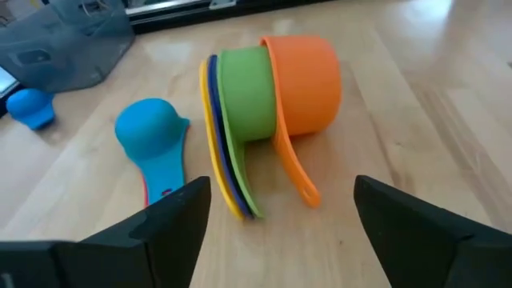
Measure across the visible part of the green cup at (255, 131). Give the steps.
Actual span ≈ 3.9 cm
Edge pixels: (225, 136), (275, 129)
Span in the image = √((275 - 225)² + (136 - 129)²) = 50 px
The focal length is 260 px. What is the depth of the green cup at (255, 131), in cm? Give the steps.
Depth = focal length · actual span / span in the image = 260 · 3.9 / 50 = 20.3 cm
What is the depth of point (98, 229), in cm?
20.8
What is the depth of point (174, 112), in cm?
25.7
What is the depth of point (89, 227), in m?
0.210
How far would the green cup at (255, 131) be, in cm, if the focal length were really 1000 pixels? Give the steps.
Depth = focal length · actual span / span in the image = 1000 · 3.9 / 50 = 78.0 cm
